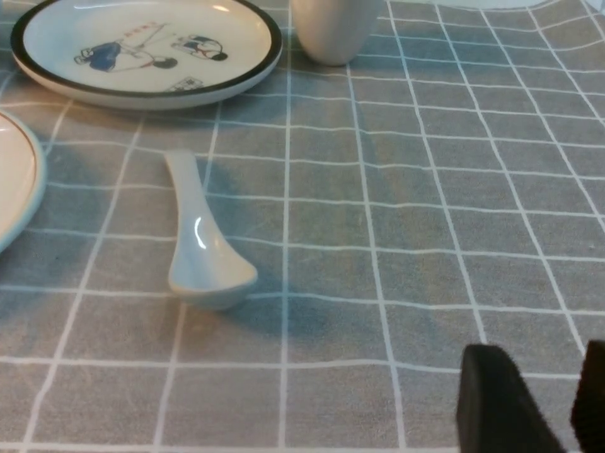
<question>How far is pixel (570, 385) away from pixel (45, 365) (millimetres)? No need to be exact. Format: JSON</question>
<answer>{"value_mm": 230}</answer>
<question>How far is pixel (176, 419) away from pixel (320, 106) (millimetres)? No need to be exact. Format: JSON</question>
<answer>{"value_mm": 256}</answer>
<question>How far is pixel (469, 133) away from pixel (316, 303) (millimetres)? No need to be exact. Format: JSON</question>
<answer>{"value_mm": 197}</answer>
<question>How far is pixel (176, 419) from me, looking through this camera (millimetres)? No need to be exact. Format: JSON</question>
<answer>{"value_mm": 231}</answer>
<question>how far away is pixel (316, 303) from the camera in this shot
Use millimetres. No need to be exact. Format: JSON</question>
<answer>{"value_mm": 279}</answer>
<question>i need the depth for pixel (184, 372)
Use millimetres. No need to be exact. Format: JSON</question>
<answer>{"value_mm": 248}</answer>
<question>Give the depth of pixel (45, 365) relative to the camera. Use millimetres. No need to be exact. Format: JSON</question>
<answer>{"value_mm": 246}</answer>
<question>distance camera pixel (469, 133)
Use millimetres. No need to be exact. Format: JSON</question>
<answer>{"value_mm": 404}</answer>
